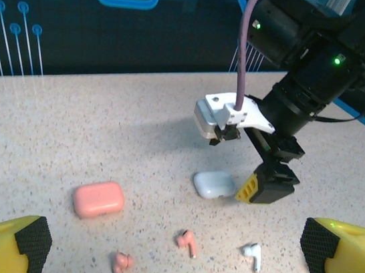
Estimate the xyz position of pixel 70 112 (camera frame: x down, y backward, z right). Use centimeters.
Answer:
(-4.3, -45.5, -20.0)

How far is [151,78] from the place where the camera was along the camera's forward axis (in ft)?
2.018

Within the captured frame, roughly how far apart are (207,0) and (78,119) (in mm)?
407

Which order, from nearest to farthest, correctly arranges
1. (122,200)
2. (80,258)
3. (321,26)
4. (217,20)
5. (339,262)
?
(339,262) → (321,26) → (80,258) → (122,200) → (217,20)

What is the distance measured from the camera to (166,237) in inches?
12.52

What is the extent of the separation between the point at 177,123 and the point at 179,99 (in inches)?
3.61

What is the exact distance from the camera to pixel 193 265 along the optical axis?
0.300 metres

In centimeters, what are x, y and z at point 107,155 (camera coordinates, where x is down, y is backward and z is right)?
(2.9, -39.8, -11.5)

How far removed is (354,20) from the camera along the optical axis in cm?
22.6

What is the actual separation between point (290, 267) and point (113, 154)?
11.27 inches

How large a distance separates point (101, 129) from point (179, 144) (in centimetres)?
13.7

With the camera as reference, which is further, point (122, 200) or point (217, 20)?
point (217, 20)

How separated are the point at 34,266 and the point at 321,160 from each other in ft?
1.780

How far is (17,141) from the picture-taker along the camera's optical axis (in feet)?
1.237

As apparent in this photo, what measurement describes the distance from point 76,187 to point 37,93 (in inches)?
9.40

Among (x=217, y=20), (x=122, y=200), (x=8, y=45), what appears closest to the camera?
(x=122, y=200)

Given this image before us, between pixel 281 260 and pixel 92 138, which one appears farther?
pixel 92 138

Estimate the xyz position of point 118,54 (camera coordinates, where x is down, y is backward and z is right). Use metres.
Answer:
(-0.191, -0.596, -0.148)

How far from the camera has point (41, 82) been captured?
503 mm

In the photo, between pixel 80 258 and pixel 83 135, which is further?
pixel 83 135

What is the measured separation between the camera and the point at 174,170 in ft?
1.337

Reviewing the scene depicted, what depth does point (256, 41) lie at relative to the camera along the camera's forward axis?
0.289 m

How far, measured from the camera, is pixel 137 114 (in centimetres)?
49.5
